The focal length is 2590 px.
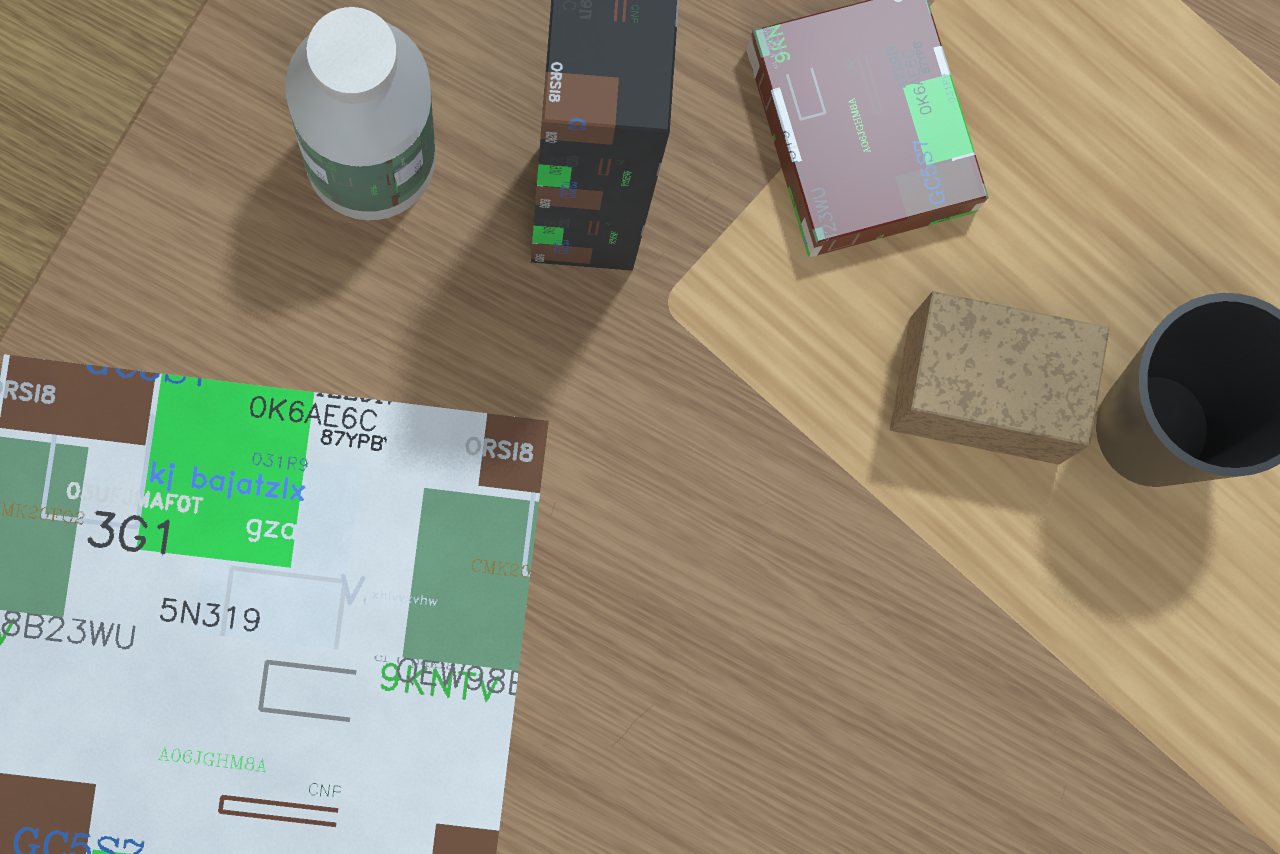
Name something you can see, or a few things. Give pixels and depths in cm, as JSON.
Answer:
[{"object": "box", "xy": [999, 378], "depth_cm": 95.9}, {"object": "bottle", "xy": [362, 114], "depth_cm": 89.3}]

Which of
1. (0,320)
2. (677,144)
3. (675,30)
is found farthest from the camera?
(0,320)

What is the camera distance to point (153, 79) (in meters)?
1.68

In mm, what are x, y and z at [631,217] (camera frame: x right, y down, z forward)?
(-3, -75, 924)

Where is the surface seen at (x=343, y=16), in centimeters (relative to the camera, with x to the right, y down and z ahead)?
(-10.0, -13.8, 87.4)

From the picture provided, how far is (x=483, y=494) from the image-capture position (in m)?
1.00

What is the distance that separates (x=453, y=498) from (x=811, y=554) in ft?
0.46

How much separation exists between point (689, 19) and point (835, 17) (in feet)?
0.20

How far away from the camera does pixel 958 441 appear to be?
3.289ft

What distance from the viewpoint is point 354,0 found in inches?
40.25

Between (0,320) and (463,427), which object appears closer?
(463,427)

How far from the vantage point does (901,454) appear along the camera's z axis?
1008mm

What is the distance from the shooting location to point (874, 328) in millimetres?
1015

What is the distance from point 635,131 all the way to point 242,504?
10.41 inches

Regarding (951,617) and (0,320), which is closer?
(951,617)

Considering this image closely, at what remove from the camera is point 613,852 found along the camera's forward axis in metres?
0.98

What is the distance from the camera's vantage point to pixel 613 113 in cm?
80.7

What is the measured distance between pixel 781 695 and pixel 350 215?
249mm
